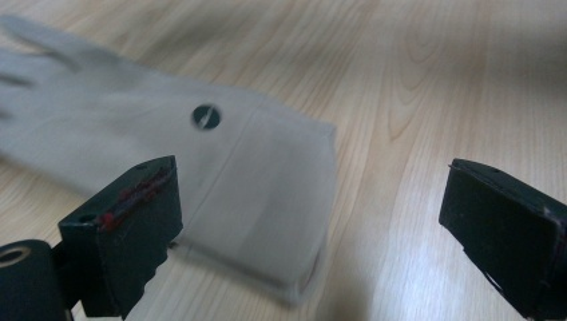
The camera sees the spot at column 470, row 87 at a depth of 7.8 inches.
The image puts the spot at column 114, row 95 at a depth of 7.7 inches.
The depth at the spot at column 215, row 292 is 5.3 inches.
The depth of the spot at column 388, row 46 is 8.7 inches.
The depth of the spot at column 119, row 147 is 6.9 inches.
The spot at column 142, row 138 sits 6.9 inches from the camera.
